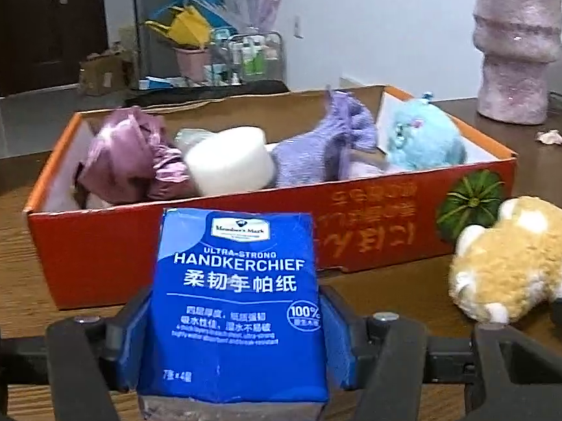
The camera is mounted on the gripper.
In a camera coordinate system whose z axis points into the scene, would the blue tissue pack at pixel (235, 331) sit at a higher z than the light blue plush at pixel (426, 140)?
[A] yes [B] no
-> [B] no
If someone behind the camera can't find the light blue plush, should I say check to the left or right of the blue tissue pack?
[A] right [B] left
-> [A] right
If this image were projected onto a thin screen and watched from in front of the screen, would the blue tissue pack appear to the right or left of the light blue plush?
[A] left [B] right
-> [A] left
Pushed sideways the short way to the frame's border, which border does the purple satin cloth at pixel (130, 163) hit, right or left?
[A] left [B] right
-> [A] left
